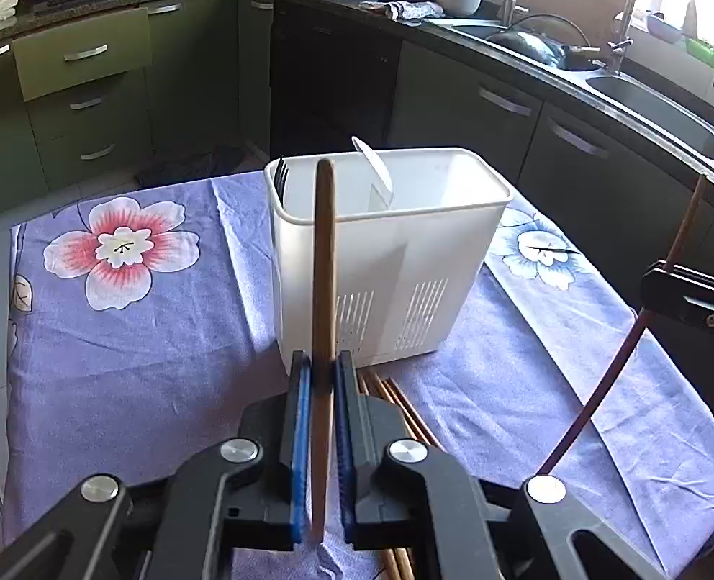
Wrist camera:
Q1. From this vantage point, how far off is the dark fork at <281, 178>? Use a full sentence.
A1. The dark fork at <281, 178> sits 23.9 cm from the camera.

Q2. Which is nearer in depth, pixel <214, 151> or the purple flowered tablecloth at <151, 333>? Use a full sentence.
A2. Between pixel <214, 151> and the purple flowered tablecloth at <151, 333>, the one closer to the camera is the purple flowered tablecloth at <151, 333>.

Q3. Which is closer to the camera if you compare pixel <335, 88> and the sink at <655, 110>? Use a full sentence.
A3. Out of pixel <335, 88> and the sink at <655, 110>, closest to the camera is the sink at <655, 110>.

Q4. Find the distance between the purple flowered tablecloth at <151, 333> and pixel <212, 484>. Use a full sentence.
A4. As the crow flies, the purple flowered tablecloth at <151, 333> to pixel <212, 484> is 30.7 cm.

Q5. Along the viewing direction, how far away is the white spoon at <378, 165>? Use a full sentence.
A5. The camera's distance to the white spoon at <378, 165> comes out to 25.5 cm.

